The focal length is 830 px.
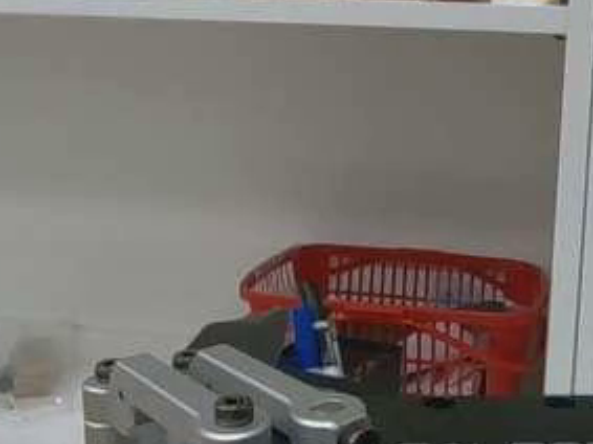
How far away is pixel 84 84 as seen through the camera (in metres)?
0.884

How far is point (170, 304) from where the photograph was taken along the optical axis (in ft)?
2.963

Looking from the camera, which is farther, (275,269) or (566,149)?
(275,269)

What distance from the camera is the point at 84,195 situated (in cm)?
91.0

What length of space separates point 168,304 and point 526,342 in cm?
41.1

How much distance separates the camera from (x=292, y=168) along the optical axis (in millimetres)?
831

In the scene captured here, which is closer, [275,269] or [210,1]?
[210,1]

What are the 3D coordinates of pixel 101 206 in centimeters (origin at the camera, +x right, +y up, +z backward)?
(-19.8, 1.9, -90.6)

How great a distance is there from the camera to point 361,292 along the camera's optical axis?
81.7cm

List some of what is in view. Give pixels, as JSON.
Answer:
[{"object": "red basket", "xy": [397, 300]}]

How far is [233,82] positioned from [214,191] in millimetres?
113

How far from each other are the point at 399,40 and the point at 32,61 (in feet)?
1.569

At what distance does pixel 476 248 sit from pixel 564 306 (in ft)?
0.831

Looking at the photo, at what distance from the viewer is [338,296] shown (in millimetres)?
825

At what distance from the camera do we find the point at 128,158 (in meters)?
0.885

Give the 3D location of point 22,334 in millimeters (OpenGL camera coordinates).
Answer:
(-275, -112, -920)

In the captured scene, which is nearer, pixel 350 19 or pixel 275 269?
pixel 350 19

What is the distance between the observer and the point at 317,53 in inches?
31.44
